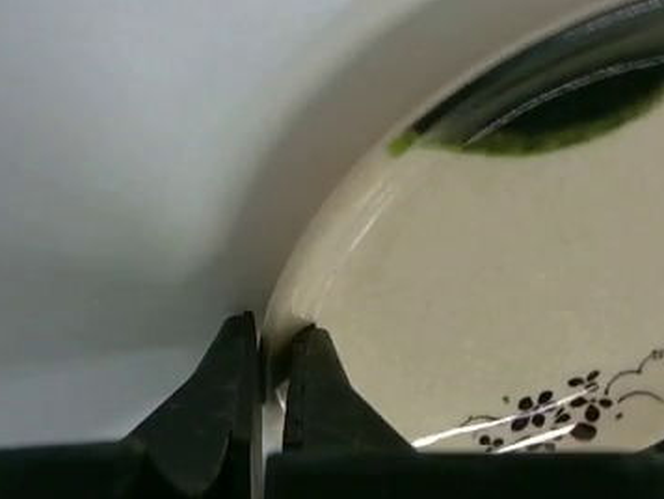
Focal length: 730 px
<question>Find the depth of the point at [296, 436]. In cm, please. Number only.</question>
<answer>8.9</answer>
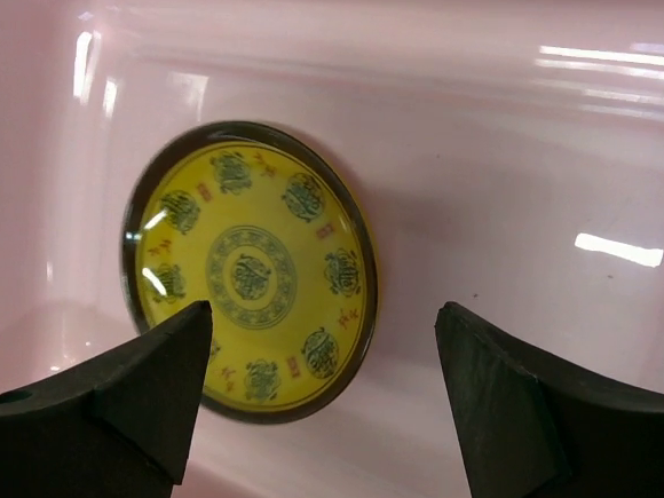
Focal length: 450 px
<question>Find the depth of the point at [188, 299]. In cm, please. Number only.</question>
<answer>25.2</answer>
